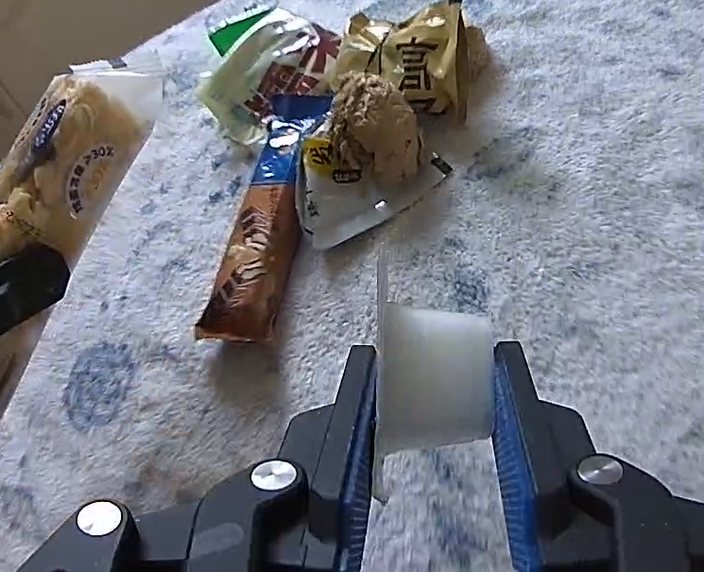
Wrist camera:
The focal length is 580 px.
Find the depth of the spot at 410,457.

15.9 centimetres

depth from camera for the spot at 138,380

20.9 centimetres

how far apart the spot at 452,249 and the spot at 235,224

8.0 centimetres

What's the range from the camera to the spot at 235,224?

21.2 centimetres

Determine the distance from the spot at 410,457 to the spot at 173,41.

31.4 centimetres

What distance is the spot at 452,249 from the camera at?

18.9 centimetres

